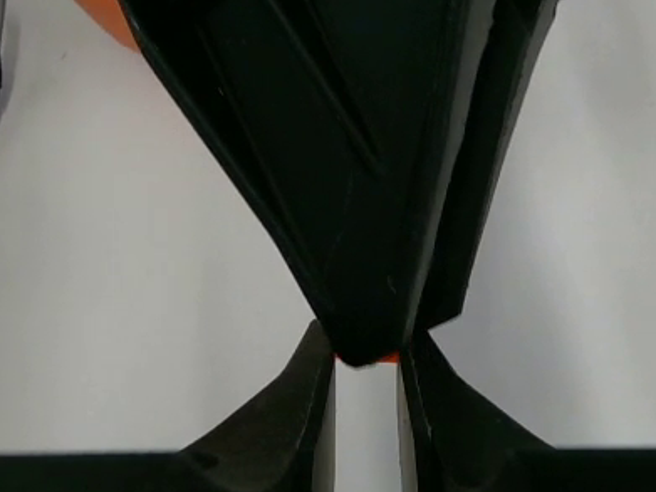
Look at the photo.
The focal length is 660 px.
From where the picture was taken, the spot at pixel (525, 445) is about 7.9 cm away.
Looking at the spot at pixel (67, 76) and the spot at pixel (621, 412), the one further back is the spot at pixel (67, 76).
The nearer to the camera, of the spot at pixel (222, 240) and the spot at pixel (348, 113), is the spot at pixel (348, 113).
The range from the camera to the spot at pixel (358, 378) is 34.3 cm.
